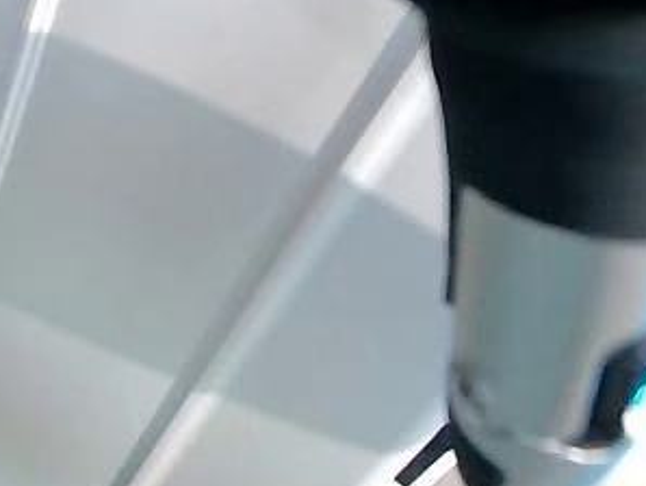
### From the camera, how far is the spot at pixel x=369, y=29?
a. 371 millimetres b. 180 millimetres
b

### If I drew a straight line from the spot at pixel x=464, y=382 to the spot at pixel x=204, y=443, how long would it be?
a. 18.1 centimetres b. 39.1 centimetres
a

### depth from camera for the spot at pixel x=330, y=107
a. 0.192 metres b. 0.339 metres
a

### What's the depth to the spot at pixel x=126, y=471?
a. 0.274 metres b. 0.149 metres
a

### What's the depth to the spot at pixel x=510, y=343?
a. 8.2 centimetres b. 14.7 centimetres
a

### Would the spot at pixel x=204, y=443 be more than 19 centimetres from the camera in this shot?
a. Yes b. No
a

